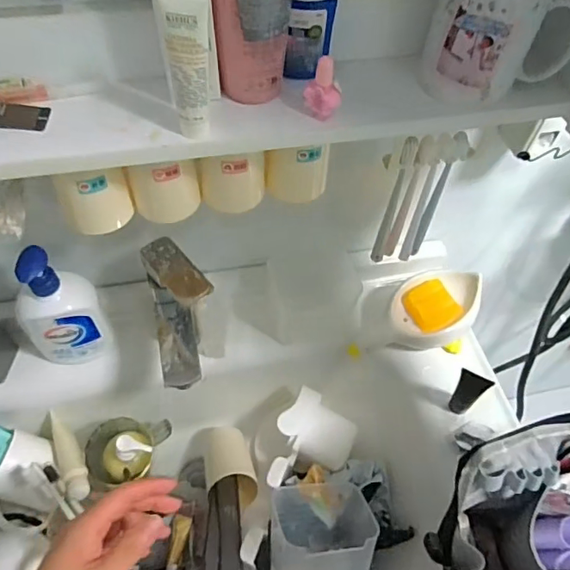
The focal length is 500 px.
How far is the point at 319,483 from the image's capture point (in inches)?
24.61

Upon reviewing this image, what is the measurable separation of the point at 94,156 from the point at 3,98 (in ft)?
0.317

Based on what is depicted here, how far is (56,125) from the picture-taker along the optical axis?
0.382m

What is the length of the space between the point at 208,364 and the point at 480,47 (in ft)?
1.583

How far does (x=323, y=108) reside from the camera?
39.4 centimetres

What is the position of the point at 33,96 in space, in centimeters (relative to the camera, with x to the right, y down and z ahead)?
(-20.3, -15.3, 39.1)

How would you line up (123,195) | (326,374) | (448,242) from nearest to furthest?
(123,195) < (326,374) < (448,242)

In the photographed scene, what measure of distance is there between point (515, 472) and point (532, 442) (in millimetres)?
32

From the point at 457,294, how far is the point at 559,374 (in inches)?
35.16

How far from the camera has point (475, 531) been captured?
542 millimetres

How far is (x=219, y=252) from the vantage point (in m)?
0.669

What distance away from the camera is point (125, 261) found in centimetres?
63.3

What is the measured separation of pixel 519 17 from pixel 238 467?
1.891ft

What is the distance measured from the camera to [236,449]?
679mm

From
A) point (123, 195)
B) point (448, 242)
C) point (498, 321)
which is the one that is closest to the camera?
point (123, 195)

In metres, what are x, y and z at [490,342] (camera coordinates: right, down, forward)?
(0.471, 0.130, 1.155)

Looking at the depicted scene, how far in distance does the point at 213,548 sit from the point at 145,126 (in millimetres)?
452

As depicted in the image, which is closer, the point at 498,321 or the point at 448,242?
the point at 448,242

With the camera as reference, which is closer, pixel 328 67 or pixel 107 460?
pixel 328 67

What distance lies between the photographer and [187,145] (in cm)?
38.5

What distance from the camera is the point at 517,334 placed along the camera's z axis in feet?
3.614

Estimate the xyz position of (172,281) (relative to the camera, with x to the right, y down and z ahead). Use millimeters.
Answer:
(-122, -5, 536)
